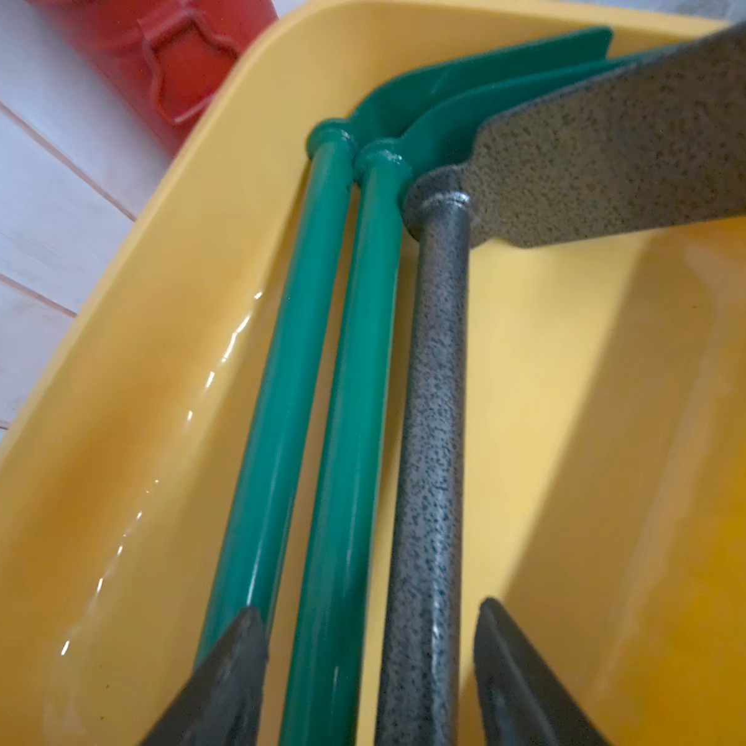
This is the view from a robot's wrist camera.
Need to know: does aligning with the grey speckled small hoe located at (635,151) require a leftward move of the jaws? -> no
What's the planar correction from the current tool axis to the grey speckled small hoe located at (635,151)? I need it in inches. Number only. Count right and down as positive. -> 3.2, -3.5
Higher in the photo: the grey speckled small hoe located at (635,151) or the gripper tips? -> the grey speckled small hoe located at (635,151)
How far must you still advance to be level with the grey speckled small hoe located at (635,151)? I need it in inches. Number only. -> 3.1
